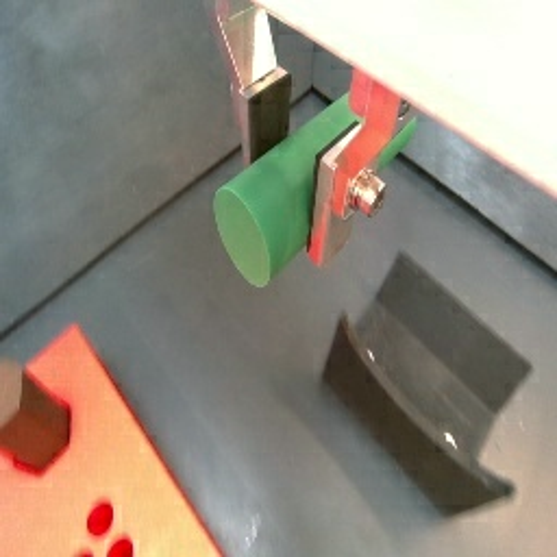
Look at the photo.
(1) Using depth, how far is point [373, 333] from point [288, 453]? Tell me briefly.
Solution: The real-world distance between point [373, 333] and point [288, 453] is approximately 10.7 centimeters.
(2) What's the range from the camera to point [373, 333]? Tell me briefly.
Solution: Relative to the camera, point [373, 333] sits at a depth of 29.9 centimeters.
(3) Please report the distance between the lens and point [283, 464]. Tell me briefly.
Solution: The distance between the lens and point [283, 464] is 25.8 centimeters.
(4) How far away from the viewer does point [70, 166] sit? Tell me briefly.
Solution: Point [70, 166] has a depth from the camera of 30.6 centimeters.
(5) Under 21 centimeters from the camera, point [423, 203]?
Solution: No
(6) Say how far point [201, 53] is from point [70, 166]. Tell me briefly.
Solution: The real-world distance between point [201, 53] and point [70, 166] is approximately 16.0 centimeters.
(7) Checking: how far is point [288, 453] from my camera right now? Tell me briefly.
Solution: The distance from the camera to point [288, 453] is 26.1 centimeters.
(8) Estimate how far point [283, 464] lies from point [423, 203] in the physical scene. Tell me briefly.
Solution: Between point [423, 203] and point [283, 464], the distance is 26.3 centimeters.
